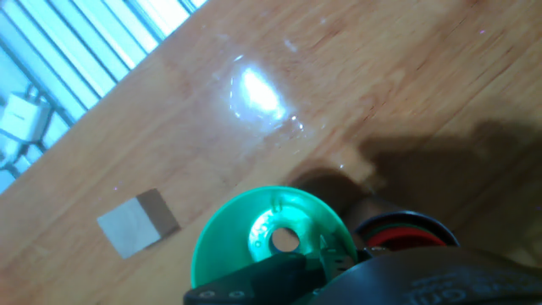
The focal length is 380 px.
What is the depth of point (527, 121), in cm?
39.3
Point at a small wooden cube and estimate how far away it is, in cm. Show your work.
Position in the image: (138, 224)
Opposite edges: (125, 202), (150, 244)
Apparent span = √((150 − 125)² + (244 − 202)²) = 49 px
Actual span ≈ 4.8 cm
Depth = focal length × actual span ÷ apparent span = 380 × 4.8 ÷ 49 = 37.2 cm
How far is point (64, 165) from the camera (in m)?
0.43
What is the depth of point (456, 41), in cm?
38.9
